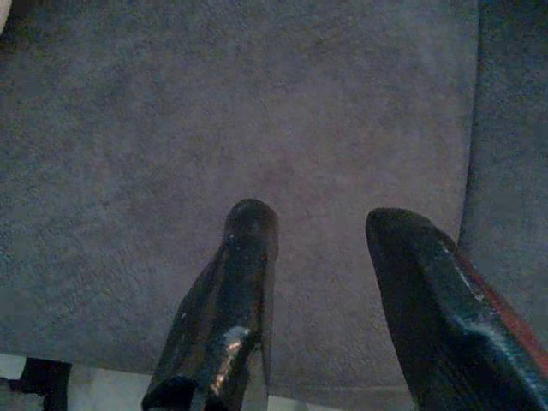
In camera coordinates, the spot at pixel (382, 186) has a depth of 26 cm.
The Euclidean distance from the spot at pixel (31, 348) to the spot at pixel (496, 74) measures 43 cm.
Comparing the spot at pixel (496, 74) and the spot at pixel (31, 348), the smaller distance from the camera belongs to the spot at pixel (31, 348).
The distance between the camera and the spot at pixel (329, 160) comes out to 26 cm.
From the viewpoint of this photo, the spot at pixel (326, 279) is 25 cm away.
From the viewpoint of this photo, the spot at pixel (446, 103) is 29 cm away.
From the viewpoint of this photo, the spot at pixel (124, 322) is 24 cm away.
